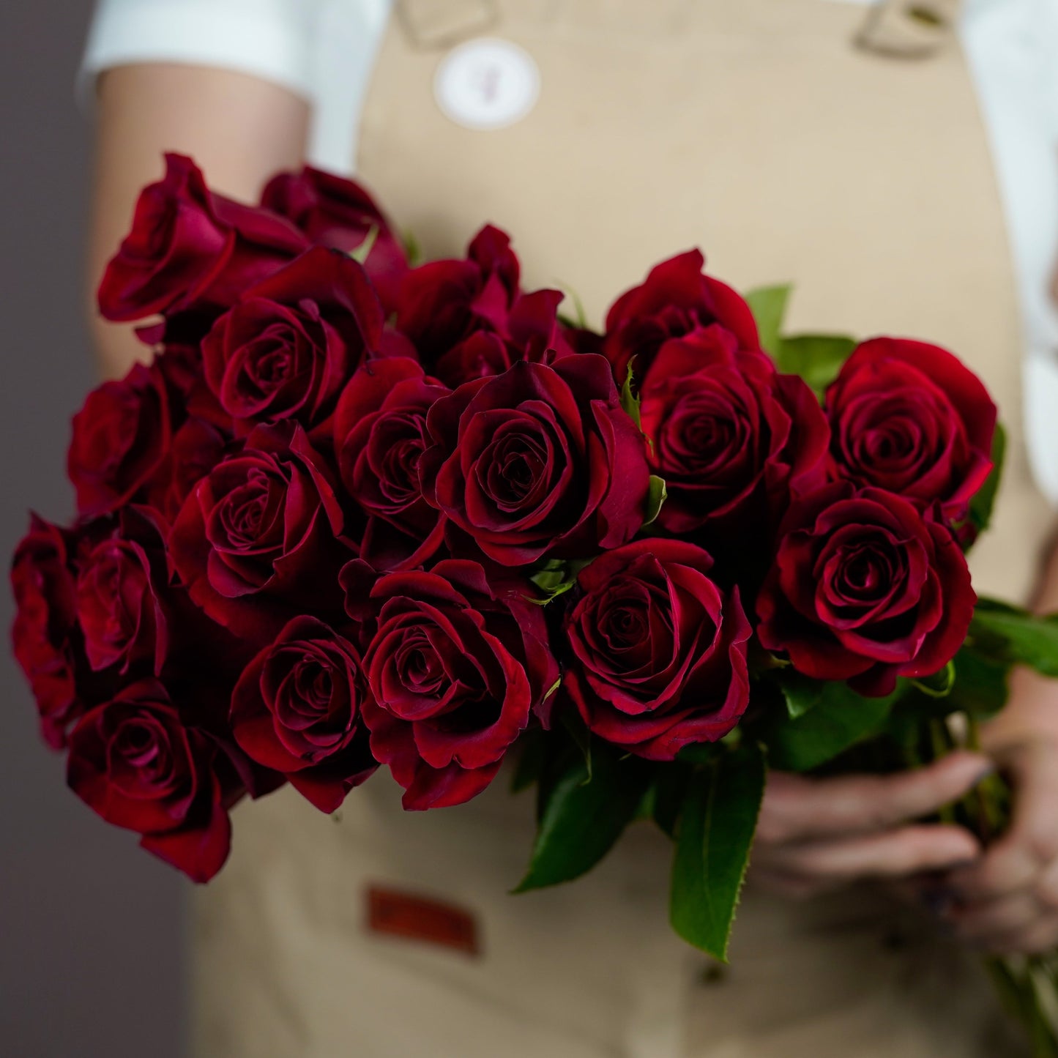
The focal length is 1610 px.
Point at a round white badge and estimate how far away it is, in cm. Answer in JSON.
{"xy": [487, 83], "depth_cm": 72.2}
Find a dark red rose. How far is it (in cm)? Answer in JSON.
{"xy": [447, 673], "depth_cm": 45.4}
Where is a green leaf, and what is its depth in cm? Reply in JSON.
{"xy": [715, 848], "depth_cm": 52.7}
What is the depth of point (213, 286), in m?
0.523
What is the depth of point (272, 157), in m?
0.749
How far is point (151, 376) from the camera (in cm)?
52.9
